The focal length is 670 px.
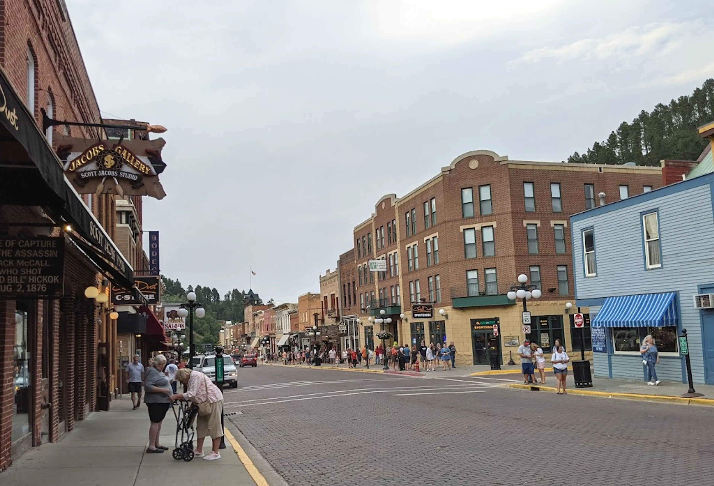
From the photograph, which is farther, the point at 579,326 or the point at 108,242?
the point at 579,326

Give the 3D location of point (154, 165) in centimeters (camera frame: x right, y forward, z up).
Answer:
(-327, 1089, 126)

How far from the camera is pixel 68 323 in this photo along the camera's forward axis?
15109 millimetres

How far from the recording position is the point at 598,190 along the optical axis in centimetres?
4481

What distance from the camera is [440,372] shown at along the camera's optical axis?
37.3 metres

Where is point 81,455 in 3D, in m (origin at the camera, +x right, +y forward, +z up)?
(-4.61, 11.29, -3.56)

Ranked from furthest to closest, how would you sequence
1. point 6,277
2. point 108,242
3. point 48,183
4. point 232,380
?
point 232,380 → point 108,242 → point 6,277 → point 48,183

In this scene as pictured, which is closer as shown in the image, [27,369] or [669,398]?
[27,369]

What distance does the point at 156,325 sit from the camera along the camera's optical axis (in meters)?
32.0

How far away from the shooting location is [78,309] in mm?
16859

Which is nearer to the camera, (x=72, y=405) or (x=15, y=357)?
(x=15, y=357)

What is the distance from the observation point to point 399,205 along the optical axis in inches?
2125

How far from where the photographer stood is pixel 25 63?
36.0 feet

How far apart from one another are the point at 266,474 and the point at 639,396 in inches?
511

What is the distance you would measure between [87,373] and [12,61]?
1077 cm

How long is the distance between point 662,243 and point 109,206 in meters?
18.6

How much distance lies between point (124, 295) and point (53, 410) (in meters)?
9.30

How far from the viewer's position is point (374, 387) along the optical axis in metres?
27.2

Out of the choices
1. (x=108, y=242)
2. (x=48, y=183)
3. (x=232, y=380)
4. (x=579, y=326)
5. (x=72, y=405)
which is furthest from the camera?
(x=232, y=380)

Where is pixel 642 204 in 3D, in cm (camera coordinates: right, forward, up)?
(967, 2281, 129)

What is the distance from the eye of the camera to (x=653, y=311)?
2152cm

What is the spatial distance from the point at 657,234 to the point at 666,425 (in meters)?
10.6

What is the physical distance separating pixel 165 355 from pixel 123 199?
1314 cm
